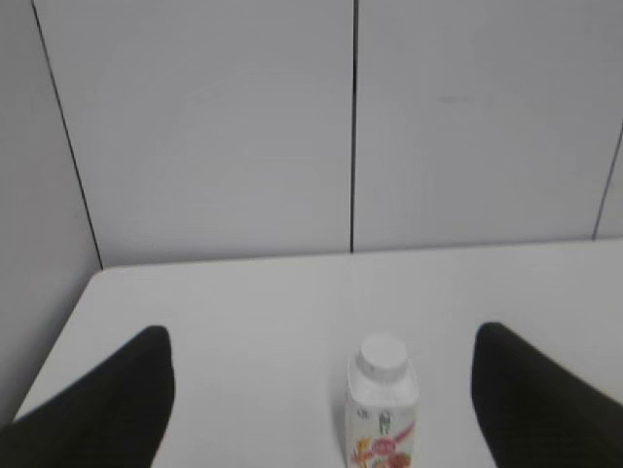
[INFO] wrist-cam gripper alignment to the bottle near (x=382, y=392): 47 mm to the right, 166 mm down
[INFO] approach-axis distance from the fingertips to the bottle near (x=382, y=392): 180 mm
